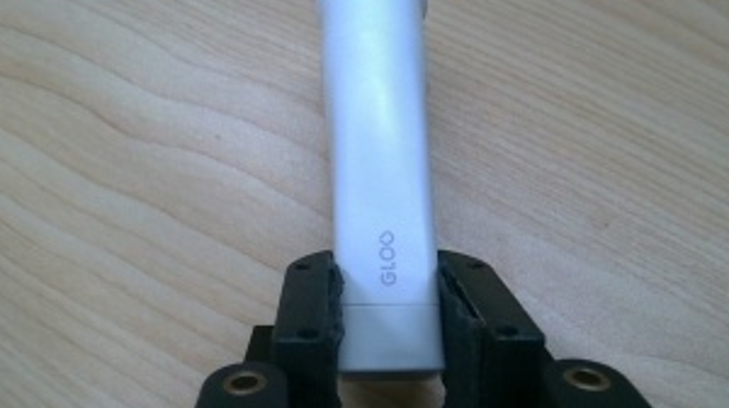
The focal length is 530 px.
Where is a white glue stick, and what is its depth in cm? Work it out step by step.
Position in the image: (380, 149)
Edge pixels: (334, 173), (429, 168)
Size in pixels = √((429 − 334)² + (173 − 168)²) = 95 px
Physical size ≈ 1.7 cm
Depth = focal length × physical size ÷ size in pixels = 530 × 1.7 ÷ 95 = 9.5 cm
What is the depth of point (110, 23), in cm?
15.3
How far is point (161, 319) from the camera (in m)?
0.123
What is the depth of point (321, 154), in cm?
13.8
